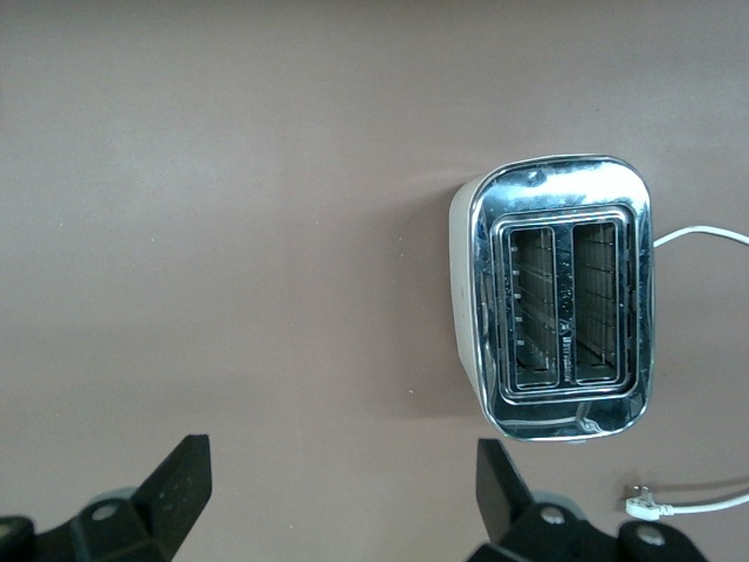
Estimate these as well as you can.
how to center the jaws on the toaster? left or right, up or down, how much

Move the gripper 0.172 m to the right and 0.009 m up.

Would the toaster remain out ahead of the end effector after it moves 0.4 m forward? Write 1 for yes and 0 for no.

0

